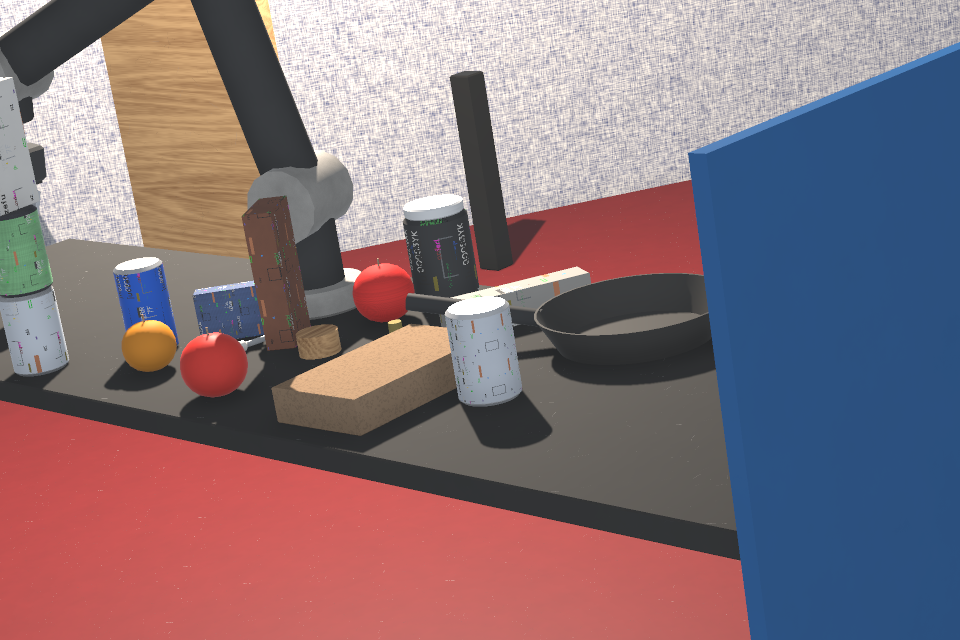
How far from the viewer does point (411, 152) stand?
19.231 ft

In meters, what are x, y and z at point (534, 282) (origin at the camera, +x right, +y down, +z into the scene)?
(0.070, -0.048, 2.663)

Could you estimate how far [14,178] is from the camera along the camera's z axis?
2.727 m

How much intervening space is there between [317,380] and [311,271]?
1.455ft

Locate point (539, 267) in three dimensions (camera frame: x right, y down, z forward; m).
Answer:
(0.154, -0.136, 5.403)

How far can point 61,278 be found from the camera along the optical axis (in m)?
3.279

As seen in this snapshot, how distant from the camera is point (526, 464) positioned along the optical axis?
2.168 meters

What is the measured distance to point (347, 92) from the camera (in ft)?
18.960

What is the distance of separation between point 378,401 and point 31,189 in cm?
67.7

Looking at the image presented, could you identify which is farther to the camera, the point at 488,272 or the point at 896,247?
the point at 488,272

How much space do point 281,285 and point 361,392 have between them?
383 millimetres

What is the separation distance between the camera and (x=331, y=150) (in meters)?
5.809

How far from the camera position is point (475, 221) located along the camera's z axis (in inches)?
213.75

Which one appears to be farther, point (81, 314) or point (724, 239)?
point (81, 314)

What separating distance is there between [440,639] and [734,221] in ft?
5.426

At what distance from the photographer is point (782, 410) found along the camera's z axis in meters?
1.901

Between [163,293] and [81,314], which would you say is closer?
[163,293]

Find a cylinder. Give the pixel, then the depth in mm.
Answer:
[318,341], 2640 mm

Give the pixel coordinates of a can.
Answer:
(23, 254)
